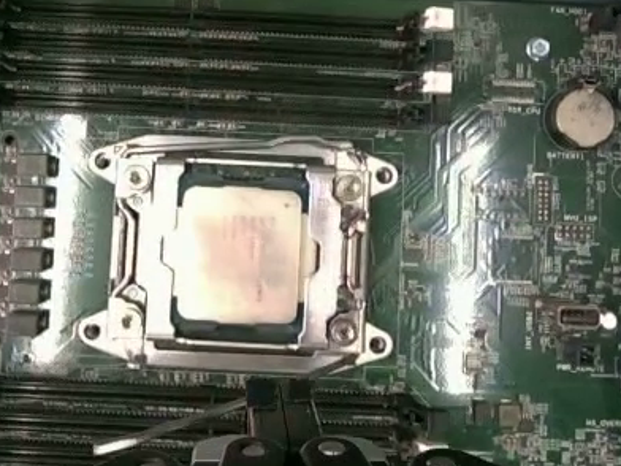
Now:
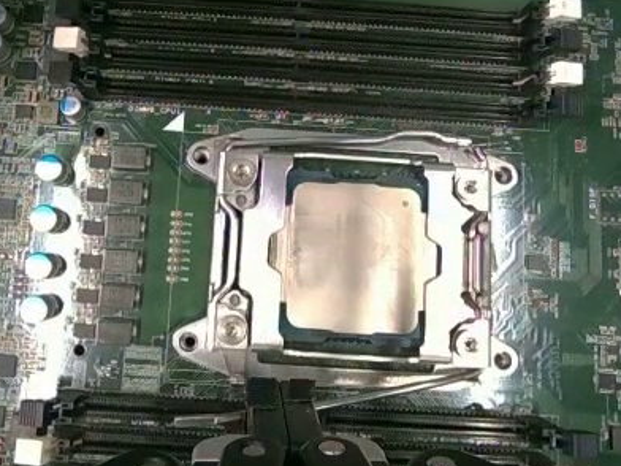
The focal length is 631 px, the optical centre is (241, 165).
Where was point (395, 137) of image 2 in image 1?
[281, 141]
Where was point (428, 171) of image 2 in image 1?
[310, 174]
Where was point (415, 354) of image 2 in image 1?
[295, 341]
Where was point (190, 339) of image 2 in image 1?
[94, 329]
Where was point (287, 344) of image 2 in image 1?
[178, 333]
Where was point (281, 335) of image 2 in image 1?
[172, 325]
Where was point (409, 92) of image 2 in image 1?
[297, 98]
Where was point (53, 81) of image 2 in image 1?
out of view
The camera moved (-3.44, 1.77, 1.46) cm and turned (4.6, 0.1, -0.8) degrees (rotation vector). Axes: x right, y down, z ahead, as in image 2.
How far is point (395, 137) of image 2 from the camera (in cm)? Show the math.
Match in image 1: (281, 141)
Lens distortion: small
With the camera's turn undone = (281, 141) rotated by (-4.6, -0.1, 0.8) degrees = (280, 192)
Shift in x = 280 - 395 = -115 px
Pixels from centre = 280 - 241 = 39 px
Depth = (focal length * move right - pixels from centre * move ahead) / shift = (631 * (-3.44) - 39 * 1.46) / (-115) = (-2170.64 - 56.94) / (-115) = -2227.58 / (-115) = 19.4 cm
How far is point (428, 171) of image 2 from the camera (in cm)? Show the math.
Match in image 1: (310, 174)
Lens distortion: small
With the camera's turn undone = (310, 174) rotated by (-4.6, -0.1, 0.8) degrees = (309, 226)
Shift in x = 309 - 428 = -119 px
Pixels from centre = 309 - 241 = 68 px
Depth = (focal length * move right - pixels from centre * move ahead) / shift = (631 * (-3.44) - 68 * 1.46) / (-119) = (-2170.64 - 99.28) / (-119) = -2269.92 / (-119) = 19.1 cm
